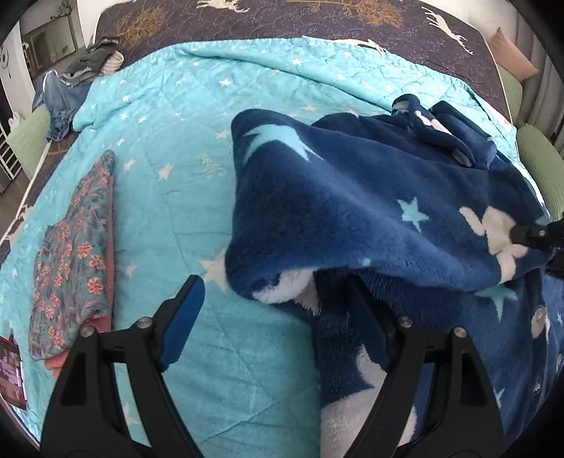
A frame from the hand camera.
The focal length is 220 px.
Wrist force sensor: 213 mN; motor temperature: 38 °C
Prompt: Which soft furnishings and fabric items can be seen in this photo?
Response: Blankets, a floral cushion, green cushions, clothing

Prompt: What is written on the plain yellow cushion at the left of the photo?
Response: The cushion at the left isn't plain yellow; it is greyish with a reddish floral pattern, and no writing is visible on it.

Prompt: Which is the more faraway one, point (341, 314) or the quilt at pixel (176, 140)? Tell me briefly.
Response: The quilt at pixel (176, 140) is more distant.

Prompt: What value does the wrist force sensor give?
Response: The wrist force sensor reads 213 mN.

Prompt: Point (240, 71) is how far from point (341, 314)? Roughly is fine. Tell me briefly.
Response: Roughly 55 centimeters in a straight line.

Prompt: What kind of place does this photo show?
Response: It shows a bed or similar padded furniture inside a home.

